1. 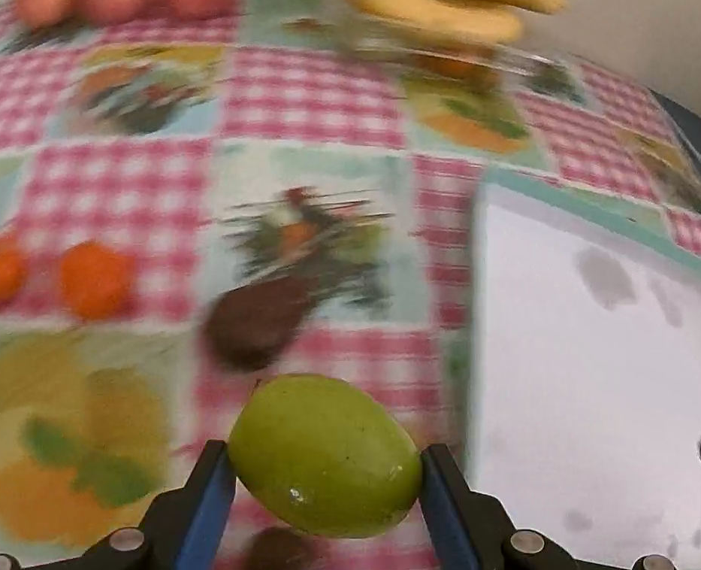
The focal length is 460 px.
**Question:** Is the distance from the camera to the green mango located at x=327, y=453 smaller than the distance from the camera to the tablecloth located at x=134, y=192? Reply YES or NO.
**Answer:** YES

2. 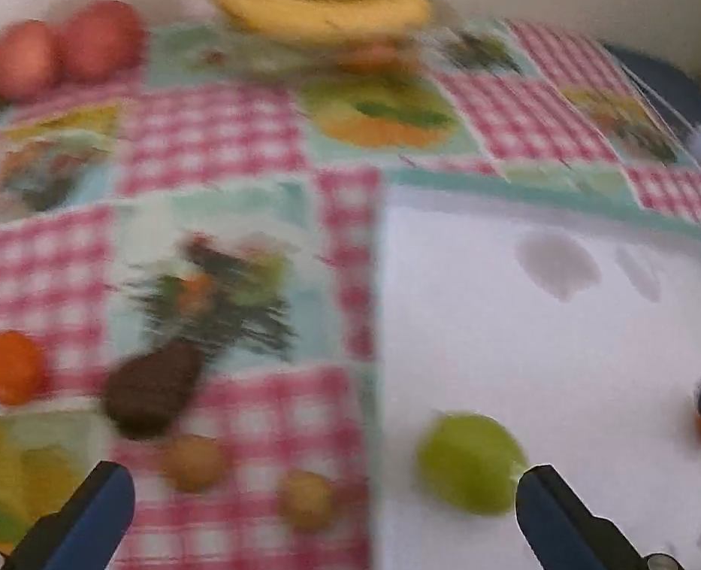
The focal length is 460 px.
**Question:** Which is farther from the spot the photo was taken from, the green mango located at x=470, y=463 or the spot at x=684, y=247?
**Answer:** Probably the spot at x=684, y=247.

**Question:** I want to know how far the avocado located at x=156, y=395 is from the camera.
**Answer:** Approximately 178 millimetres.

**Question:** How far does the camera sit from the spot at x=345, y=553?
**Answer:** Around 174 millimetres.

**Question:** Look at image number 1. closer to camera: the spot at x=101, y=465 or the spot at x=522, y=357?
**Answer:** Looks like the spot at x=101, y=465.

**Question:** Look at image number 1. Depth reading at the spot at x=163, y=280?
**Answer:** Close to 222 millimetres.

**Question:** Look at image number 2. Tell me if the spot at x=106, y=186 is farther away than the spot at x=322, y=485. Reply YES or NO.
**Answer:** YES

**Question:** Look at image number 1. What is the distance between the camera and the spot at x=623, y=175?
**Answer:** Close to 347 millimetres.

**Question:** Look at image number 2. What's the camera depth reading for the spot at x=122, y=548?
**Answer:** The spot at x=122, y=548 sits about 163 millimetres away.

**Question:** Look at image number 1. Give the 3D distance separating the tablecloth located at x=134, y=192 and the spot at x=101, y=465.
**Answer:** Around 152 millimetres, point to point.

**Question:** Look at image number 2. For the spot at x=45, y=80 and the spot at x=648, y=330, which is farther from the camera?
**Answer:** The more distant is the spot at x=45, y=80.

